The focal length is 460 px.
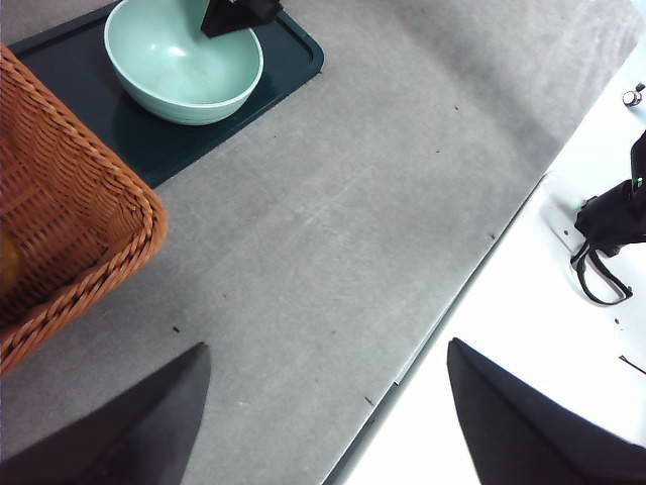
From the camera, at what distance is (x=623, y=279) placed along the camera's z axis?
0.505 metres

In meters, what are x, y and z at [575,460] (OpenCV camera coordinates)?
(0.037, 0.033, 0.070)

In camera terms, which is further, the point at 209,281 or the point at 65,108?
the point at 209,281

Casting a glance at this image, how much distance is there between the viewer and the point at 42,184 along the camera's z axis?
13.25 inches

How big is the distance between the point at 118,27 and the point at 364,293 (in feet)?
0.972

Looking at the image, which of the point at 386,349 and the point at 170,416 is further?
the point at 386,349

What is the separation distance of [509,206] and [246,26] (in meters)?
0.321

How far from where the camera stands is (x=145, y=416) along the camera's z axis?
3.43 inches

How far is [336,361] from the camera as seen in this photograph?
36.9cm

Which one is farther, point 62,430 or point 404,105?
point 404,105

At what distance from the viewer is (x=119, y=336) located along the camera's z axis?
0.324m

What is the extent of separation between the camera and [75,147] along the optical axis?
305 millimetres

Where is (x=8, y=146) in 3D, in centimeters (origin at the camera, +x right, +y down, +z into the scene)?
(-23.6, -7.1, 33.7)

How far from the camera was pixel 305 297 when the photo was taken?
0.381 metres

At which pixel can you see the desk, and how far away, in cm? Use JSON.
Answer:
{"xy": [334, 223], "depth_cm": 41.8}

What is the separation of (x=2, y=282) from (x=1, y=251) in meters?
0.019

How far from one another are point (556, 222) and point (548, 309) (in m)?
0.108

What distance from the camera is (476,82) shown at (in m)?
0.565
